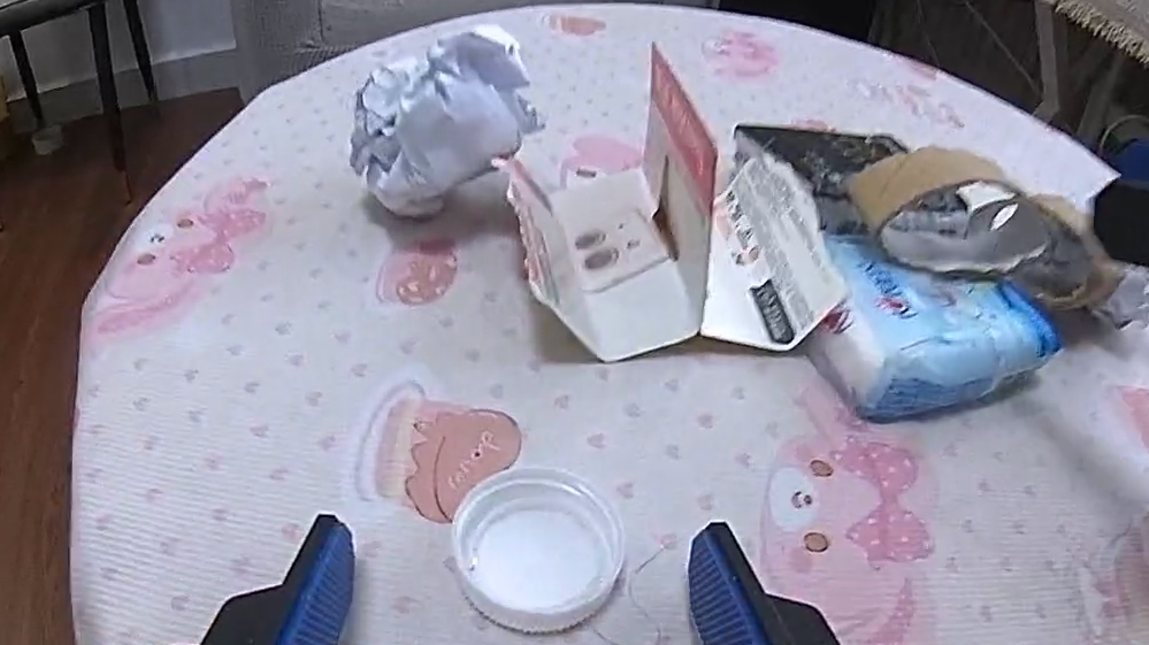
nearer the camera? the white plastic lid at pixel [538, 547] or the white carton at pixel [648, 258]
A. the white carton B. the white plastic lid
B

What is the depth value of the blue packet at pixel [910, 345]?
A. 0.231 m B. 0.062 m C. 0.149 m D. 0.097 m
C

how wide the white plastic lid at pixel [538, 547] is?
A. 0.032 m B. 0.064 m
A

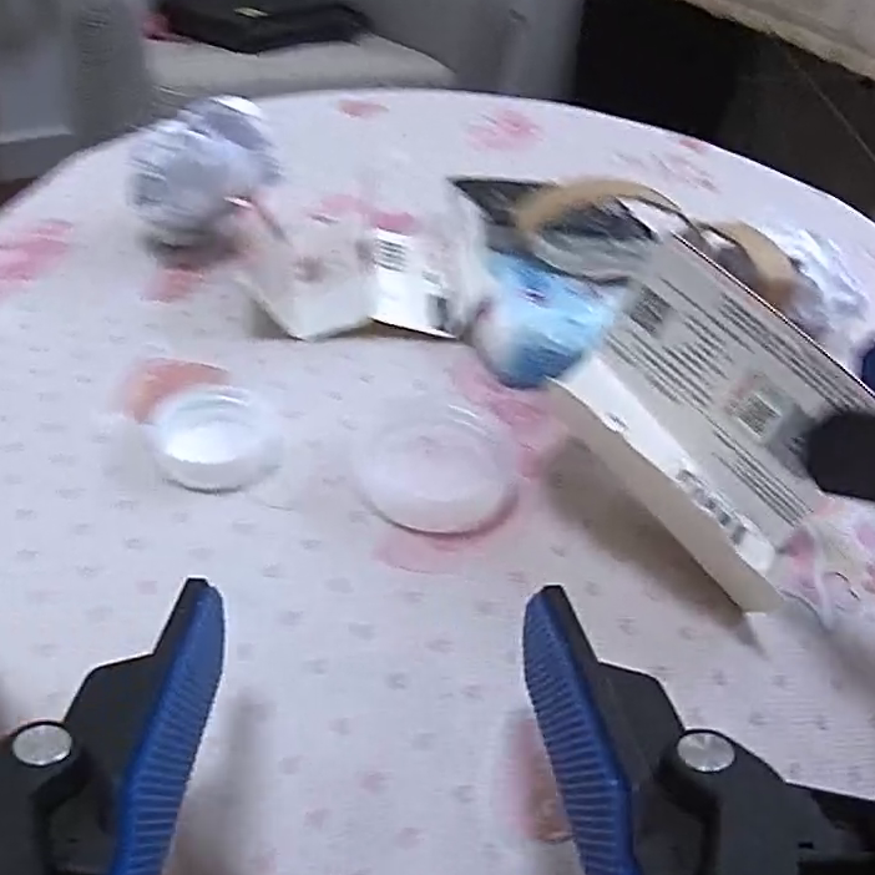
What is the depth value of the white plastic lid at pixel [435, 465]?
A. 0.392 m B. 0.279 m C. 0.199 m
C

